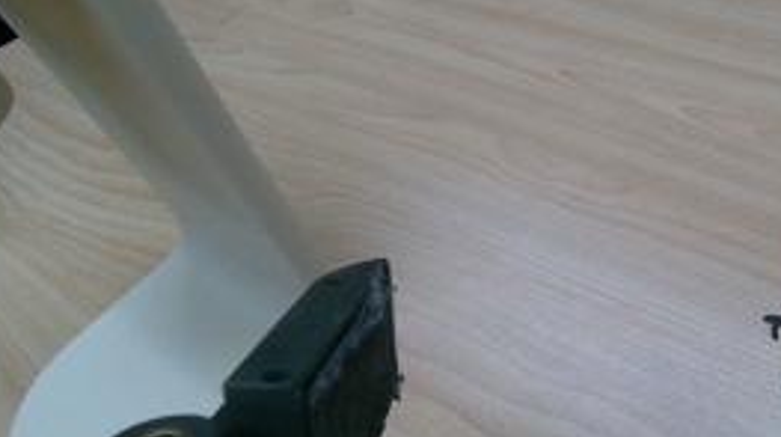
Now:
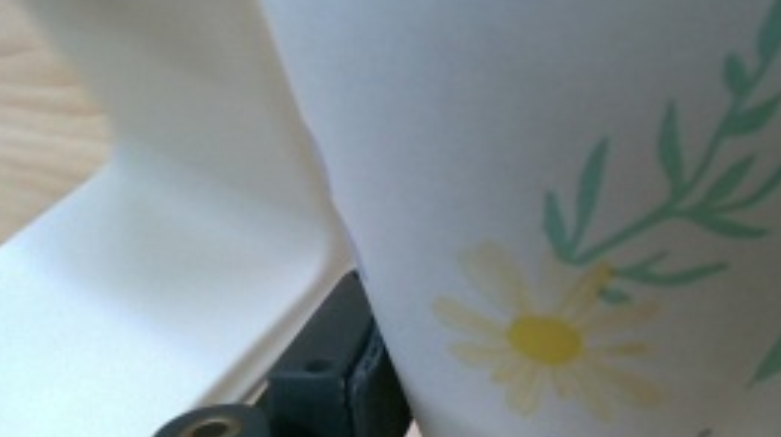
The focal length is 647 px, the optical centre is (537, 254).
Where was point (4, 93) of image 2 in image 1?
[108, 182]
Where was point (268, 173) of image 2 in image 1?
[278, 271]
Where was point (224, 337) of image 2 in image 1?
hidden
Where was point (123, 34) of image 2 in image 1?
[177, 181]
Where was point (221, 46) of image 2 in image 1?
[235, 200]
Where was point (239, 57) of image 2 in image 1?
[247, 207]
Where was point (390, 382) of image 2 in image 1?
on the gripper
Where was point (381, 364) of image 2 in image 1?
on the gripper
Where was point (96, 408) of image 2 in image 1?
out of view
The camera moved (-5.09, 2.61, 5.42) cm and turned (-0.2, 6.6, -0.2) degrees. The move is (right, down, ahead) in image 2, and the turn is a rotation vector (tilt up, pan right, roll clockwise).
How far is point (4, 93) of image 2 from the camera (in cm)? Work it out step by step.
Match in image 1: (108, 182)
Lens distortion: small
Corrected for the turn = (108, 182) rotated by (0.2, -6.6, 0.2) degrees = (-9, 171)
Parallax in y = 171 - 93 = 78 px
Pixels from centre = 171 - 254 = -83 px
Depth = (focal length × move down - pixels from centre × move ahead) / parallax = (647 × 2.61 - (-83) × 5.42) / 78 = (1688.67 - (-449.86)) / 78 = 2138.53 / 78 = 27.4 cm
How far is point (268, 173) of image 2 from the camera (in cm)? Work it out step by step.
Match in image 1: (278, 271)
Lens distortion: small
Corrected for the turn = (278, 271) rotated by (0.2, -6.6, 0.2) degrees = (187, 269)
Parallax in y = 269 - 173 = 96 px
Pixels from centre = 269 - 254 = 15 px
Depth = (focal length × move down - pixels from centre × move ahead) / parallax = (647 × 2.61 - 15 × 5.42) / 96 = (1688.67 - 81.3) / 96 = 1607.37 / 96 = 16.7 cm
